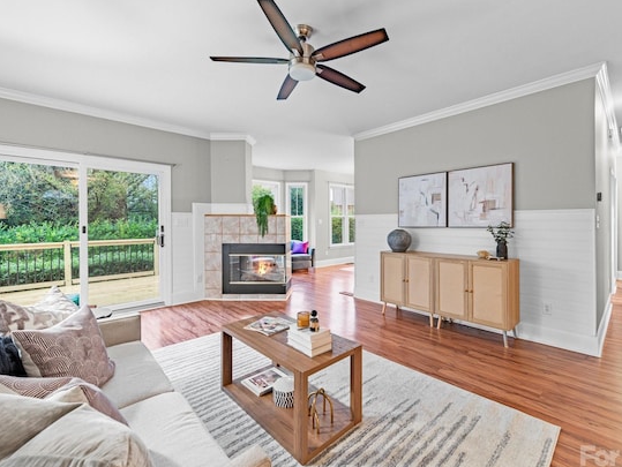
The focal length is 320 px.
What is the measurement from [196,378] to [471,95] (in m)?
3.97

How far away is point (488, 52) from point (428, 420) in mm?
2919

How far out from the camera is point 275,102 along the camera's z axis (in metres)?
3.88

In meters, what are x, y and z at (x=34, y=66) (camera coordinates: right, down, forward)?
(-2.54, -1.54, 3.13)

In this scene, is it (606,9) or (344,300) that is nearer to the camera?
(606,9)

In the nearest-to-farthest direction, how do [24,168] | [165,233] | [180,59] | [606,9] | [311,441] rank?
[311,441] < [606,9] < [180,59] < [24,168] < [165,233]

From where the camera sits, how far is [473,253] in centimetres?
373

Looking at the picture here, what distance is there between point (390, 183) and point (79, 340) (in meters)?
4.08

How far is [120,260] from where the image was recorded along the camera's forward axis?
460 centimetres

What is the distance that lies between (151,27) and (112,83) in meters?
1.36

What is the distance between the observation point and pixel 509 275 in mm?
3091

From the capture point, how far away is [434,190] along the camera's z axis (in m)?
4.13

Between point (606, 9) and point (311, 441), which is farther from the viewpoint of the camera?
point (606, 9)

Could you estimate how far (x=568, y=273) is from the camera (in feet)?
9.81

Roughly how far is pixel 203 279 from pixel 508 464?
4610 mm

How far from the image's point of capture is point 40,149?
154 inches

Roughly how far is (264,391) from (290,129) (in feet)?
12.9

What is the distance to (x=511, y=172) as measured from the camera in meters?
3.38

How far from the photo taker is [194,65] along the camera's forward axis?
3.02 m

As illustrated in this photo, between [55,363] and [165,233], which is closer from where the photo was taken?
[55,363]

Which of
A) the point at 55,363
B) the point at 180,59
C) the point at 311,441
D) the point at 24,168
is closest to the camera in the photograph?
the point at 55,363

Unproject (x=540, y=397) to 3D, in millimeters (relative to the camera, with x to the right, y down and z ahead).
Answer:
(1643, 1169, 2173)

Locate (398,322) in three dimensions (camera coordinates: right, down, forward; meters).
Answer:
(1.11, 1.11, 3.92)
